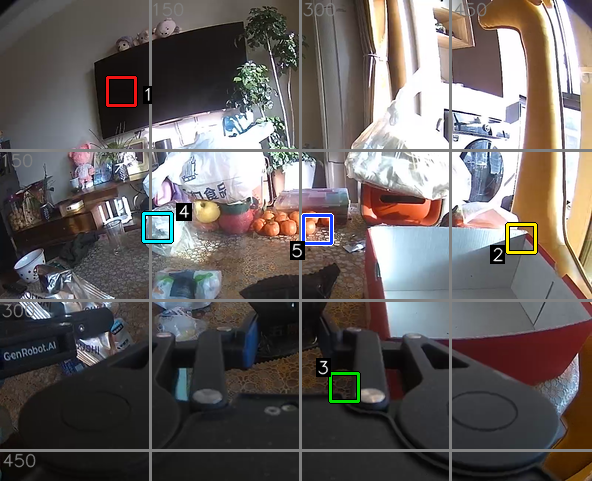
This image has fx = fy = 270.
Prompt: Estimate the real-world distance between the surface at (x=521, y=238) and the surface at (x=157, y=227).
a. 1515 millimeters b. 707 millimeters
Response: b

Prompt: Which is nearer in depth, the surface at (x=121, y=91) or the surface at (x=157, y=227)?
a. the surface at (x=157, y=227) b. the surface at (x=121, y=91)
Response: a

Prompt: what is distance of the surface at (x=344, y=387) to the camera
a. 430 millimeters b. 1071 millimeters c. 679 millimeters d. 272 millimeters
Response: d

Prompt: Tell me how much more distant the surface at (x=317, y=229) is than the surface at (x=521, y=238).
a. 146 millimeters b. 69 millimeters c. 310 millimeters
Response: c

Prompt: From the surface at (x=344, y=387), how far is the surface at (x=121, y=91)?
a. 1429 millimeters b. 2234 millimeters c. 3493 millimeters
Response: b

